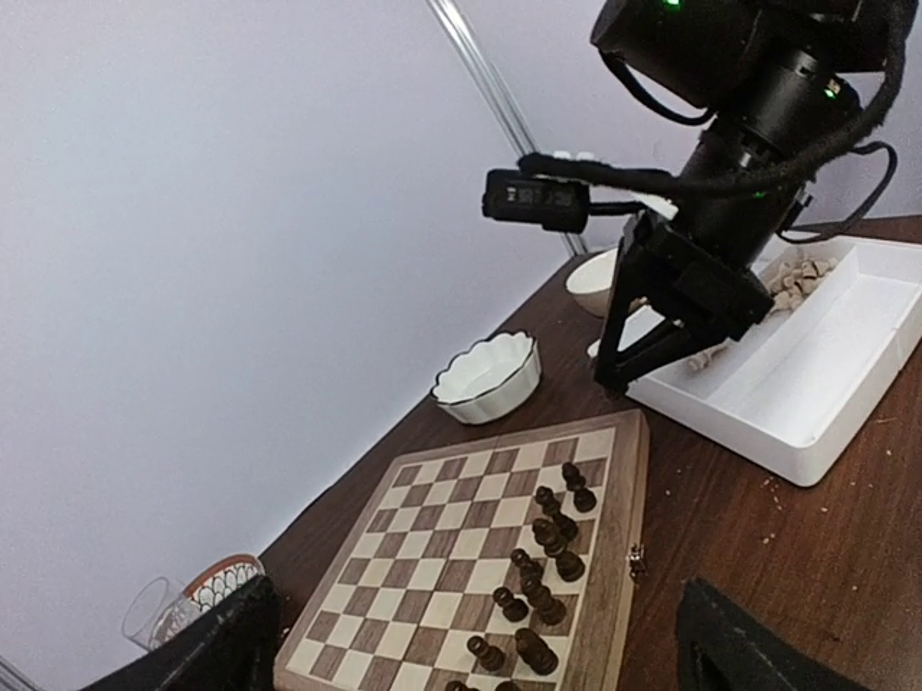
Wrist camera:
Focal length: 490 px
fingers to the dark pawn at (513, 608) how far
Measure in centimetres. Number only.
21
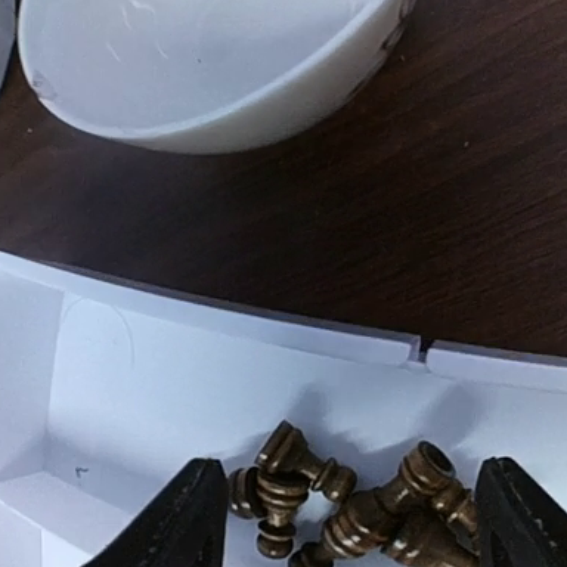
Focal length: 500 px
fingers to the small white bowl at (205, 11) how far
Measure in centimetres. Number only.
16
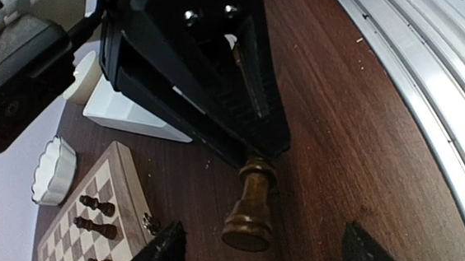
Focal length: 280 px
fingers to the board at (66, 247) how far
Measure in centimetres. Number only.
36
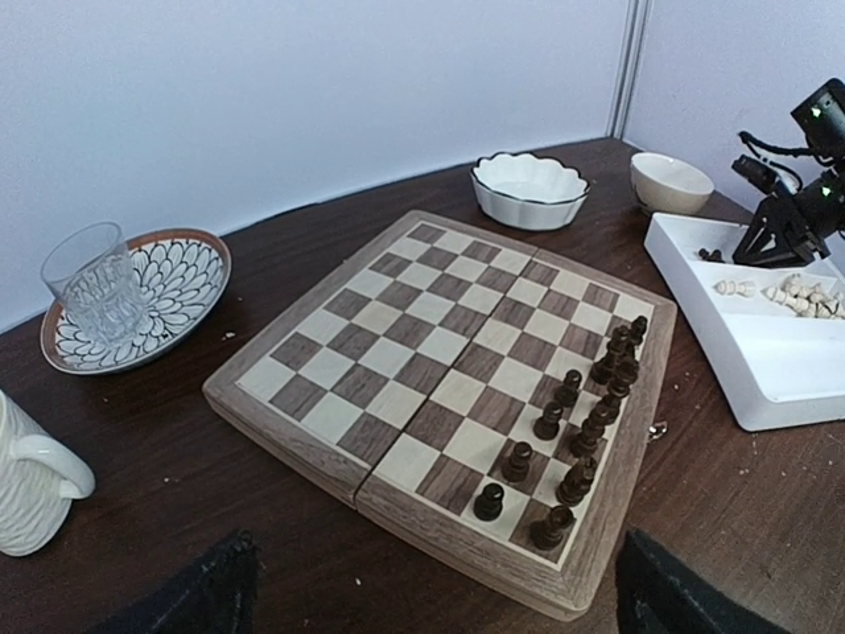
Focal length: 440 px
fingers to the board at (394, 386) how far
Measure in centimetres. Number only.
20
